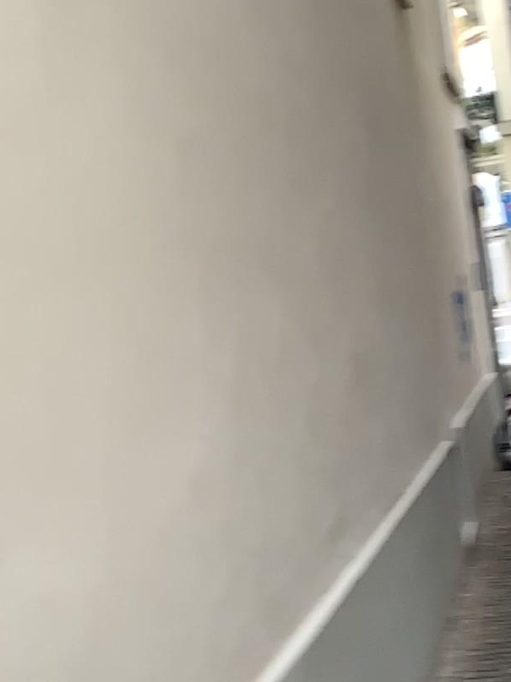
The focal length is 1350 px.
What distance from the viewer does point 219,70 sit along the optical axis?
3.31 m

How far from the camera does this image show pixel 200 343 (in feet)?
9.45

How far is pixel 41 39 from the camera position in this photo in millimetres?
2222

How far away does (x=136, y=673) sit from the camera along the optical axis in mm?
2263

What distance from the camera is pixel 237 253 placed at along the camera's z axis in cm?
330

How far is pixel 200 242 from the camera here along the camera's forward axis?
2969 mm

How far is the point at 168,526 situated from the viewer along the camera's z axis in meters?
2.53

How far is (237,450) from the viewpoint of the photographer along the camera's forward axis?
309 centimetres

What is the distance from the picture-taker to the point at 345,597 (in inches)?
154
